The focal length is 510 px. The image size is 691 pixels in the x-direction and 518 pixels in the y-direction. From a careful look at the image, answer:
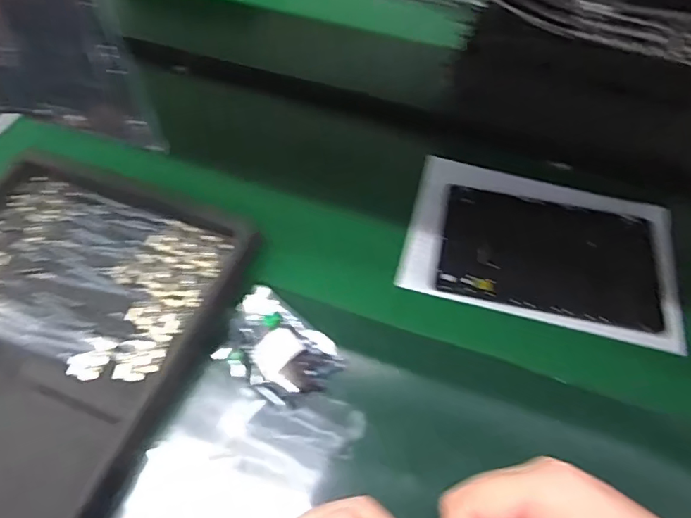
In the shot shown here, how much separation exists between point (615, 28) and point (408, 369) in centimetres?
54.3

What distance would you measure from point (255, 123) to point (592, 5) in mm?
509

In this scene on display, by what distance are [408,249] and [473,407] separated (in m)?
0.18

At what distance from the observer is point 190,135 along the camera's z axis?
787 millimetres

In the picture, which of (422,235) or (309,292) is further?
(422,235)

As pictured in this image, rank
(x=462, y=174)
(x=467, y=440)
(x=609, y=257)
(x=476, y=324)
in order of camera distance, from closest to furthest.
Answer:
(x=467, y=440)
(x=476, y=324)
(x=609, y=257)
(x=462, y=174)

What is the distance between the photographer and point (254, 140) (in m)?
0.80

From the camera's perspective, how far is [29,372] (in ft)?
1.51

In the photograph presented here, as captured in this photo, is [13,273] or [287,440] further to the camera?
[13,273]

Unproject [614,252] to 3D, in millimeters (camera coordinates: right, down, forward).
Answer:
(293, -7, 558)

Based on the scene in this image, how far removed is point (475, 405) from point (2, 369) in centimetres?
42.4

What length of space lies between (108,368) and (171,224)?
16.1 centimetres

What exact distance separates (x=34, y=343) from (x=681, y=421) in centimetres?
58.3

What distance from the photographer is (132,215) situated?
555mm

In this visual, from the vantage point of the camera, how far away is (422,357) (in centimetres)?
46.9

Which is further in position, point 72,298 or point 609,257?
point 609,257

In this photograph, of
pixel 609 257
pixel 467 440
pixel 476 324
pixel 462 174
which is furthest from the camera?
pixel 462 174

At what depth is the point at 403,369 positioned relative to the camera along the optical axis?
463 mm

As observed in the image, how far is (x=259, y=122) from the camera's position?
79.3 cm

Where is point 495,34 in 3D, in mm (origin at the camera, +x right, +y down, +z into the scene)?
(192, -287, 655)

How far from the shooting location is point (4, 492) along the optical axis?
41.4 centimetres

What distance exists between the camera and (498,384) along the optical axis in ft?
1.50

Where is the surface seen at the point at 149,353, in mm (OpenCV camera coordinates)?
(-179, 87, 469)
